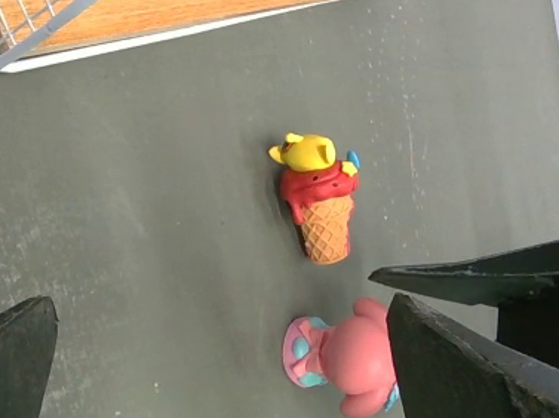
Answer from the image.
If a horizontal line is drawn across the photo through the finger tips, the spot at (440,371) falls below it.
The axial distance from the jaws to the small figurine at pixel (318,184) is 12.3 cm.
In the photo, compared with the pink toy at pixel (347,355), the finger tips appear higher.
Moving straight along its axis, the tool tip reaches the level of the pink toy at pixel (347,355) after 5.5 cm.
